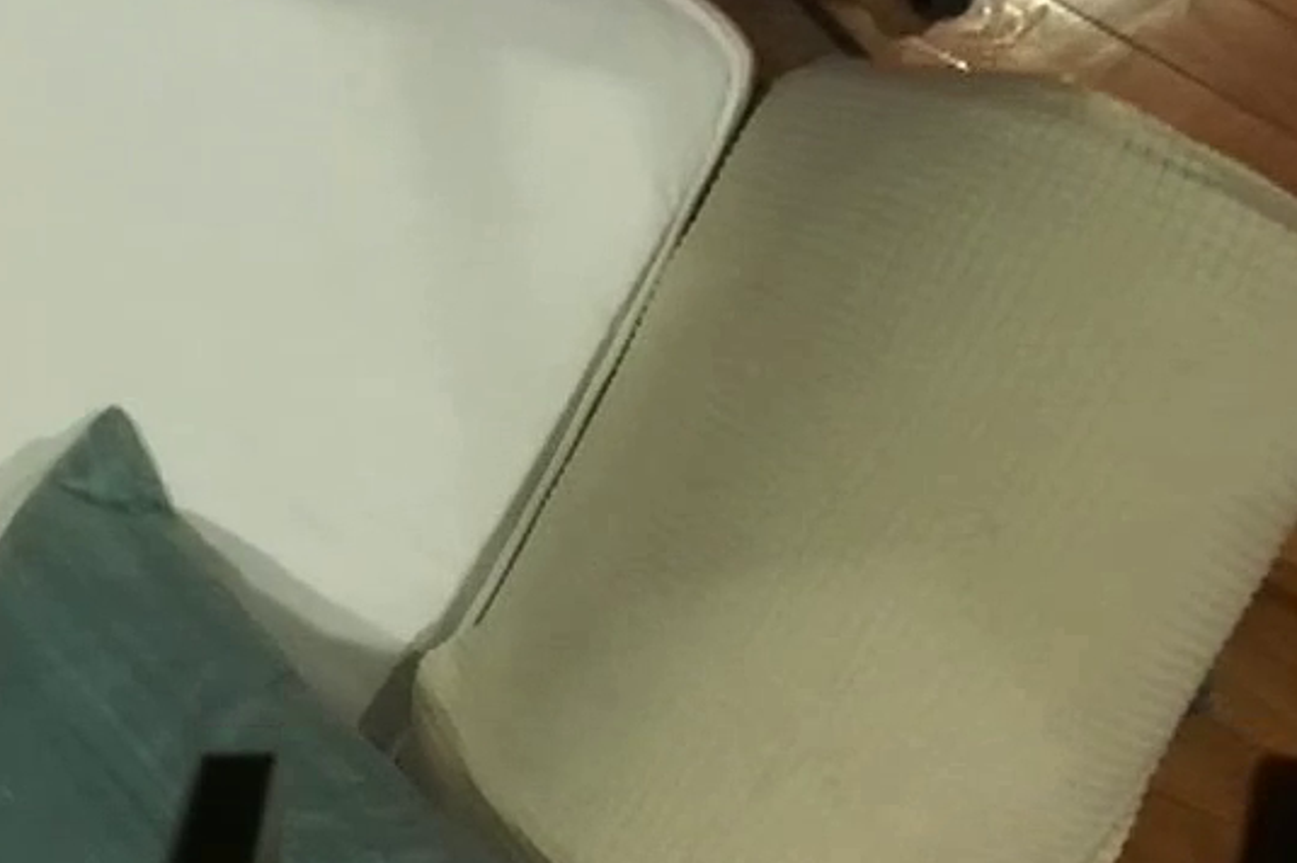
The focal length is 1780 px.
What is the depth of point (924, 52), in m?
1.252
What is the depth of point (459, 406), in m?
0.799
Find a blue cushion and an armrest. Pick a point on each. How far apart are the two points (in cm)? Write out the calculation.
Blue cushion: at (98, 670), depth ≈ 70.2 cm
Armrest: at (810, 682), depth ≈ 65.0 cm
Offset in the image plane ≈ 26.9 cm
Depth offset = 70.2 − 65.0 = 5.2 cm
Total distance = √(offset in the image plane² + depth offset²) = √(26.9² + 5.2²) = 27.4 cm
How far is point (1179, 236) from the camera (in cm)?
62.2
